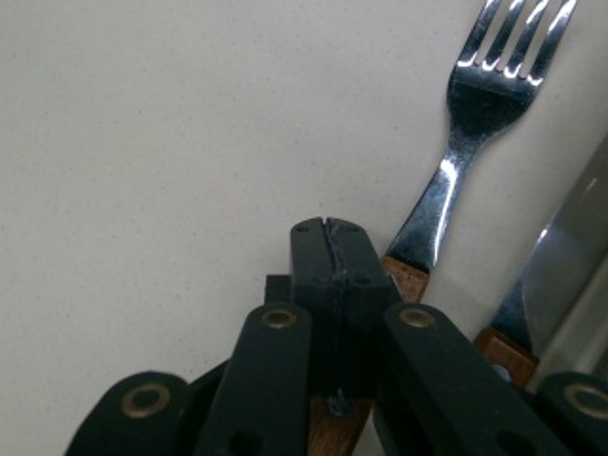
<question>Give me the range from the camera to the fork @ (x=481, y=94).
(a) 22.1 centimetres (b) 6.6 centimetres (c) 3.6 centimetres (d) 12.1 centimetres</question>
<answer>d</answer>
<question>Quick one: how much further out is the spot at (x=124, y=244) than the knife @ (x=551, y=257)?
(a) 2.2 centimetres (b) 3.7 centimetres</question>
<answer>a</answer>
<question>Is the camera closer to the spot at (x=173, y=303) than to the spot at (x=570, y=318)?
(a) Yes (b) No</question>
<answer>b</answer>
